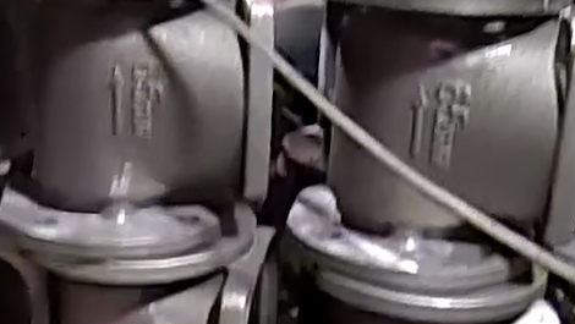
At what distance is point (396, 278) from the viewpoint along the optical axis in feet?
2.05

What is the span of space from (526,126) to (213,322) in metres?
0.25

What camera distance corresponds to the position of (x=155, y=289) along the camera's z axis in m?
0.68

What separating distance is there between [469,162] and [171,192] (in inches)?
8.25

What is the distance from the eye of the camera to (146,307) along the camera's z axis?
68.9 cm

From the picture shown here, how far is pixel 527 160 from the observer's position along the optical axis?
0.62 meters

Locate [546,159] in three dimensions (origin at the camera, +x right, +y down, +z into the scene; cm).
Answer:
(16.3, -0.2, 61.7)

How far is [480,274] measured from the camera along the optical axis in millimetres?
643

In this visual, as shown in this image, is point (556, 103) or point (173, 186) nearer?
point (556, 103)

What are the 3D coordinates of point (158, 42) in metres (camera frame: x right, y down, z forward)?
(-0.084, -0.078, 0.619)

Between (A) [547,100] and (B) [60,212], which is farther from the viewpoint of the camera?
(B) [60,212]

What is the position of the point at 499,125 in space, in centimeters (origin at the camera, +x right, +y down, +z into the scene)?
(13.4, -2.3, 61.2)

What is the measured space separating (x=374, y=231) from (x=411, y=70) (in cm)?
12.4

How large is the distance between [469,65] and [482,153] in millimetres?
61

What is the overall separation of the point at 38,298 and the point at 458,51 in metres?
0.38

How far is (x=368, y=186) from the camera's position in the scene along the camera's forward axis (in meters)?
0.69

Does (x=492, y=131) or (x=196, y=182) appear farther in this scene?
(x=196, y=182)

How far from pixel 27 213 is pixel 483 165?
318mm

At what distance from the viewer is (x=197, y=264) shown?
67.3 centimetres

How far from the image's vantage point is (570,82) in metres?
0.59

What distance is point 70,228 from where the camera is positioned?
664 mm
